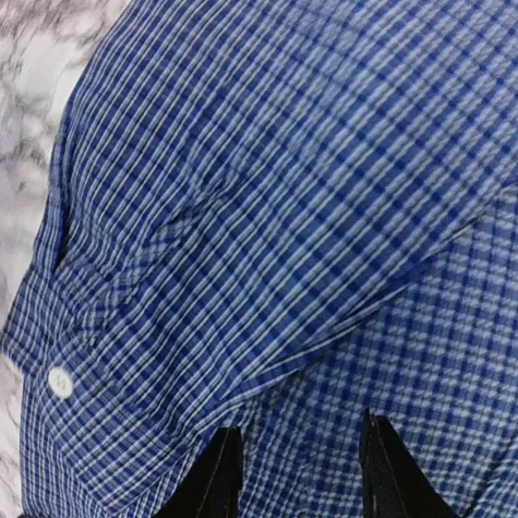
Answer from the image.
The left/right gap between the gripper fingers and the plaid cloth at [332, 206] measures 13 millimeters to the right.
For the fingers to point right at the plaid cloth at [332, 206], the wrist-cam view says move up.
